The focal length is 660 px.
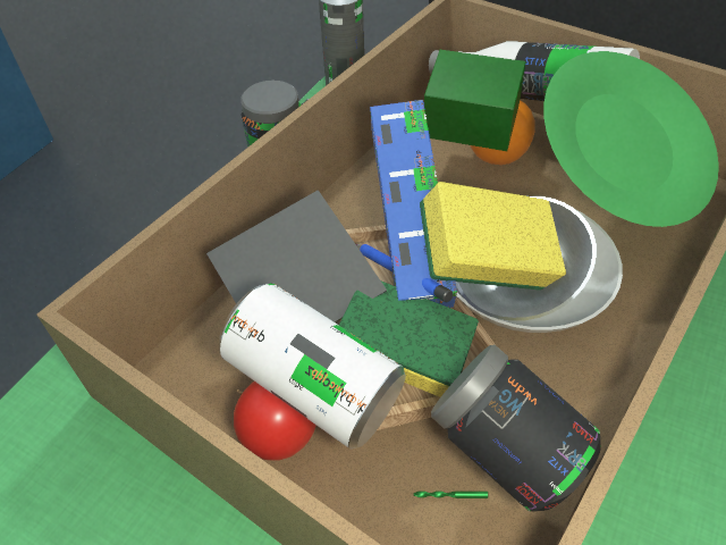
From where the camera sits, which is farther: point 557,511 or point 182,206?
point 182,206

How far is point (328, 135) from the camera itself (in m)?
0.705

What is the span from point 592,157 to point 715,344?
0.664 feet

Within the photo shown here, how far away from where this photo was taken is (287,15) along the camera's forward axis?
2576 mm

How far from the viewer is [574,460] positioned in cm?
41.3

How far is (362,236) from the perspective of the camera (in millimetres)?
672

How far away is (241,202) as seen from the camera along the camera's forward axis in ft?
2.060

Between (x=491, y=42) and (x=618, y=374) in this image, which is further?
(x=491, y=42)

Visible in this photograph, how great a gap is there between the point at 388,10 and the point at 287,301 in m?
2.356

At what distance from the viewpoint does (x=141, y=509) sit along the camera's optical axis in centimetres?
51.7

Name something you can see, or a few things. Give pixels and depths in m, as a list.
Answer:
- sponge (490, 237): 0.521 m
- box (405, 192): 0.557 m
- jar (518, 430): 0.416 m
- can (311, 363): 0.435 m

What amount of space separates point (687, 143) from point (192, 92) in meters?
1.907

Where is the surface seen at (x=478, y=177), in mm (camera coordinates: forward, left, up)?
(755, -131, 108)

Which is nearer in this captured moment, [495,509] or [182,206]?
[495,509]

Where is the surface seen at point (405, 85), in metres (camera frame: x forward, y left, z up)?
(0.800, -0.051, 0.226)

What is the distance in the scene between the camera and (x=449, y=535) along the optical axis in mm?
494

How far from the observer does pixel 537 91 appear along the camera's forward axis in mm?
710

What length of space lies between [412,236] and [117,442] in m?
0.302
